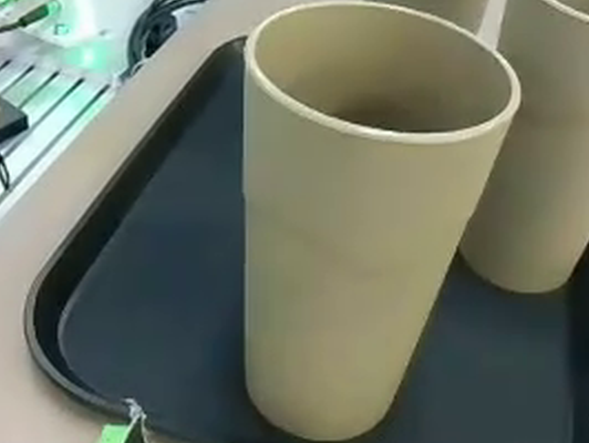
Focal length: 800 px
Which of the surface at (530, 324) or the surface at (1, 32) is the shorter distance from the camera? the surface at (530, 324)
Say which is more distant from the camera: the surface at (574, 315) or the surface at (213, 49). the surface at (213, 49)
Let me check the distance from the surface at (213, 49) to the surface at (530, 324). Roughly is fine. 0.30m
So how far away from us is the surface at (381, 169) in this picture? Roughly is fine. 0.22m
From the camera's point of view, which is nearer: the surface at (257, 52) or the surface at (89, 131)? the surface at (257, 52)
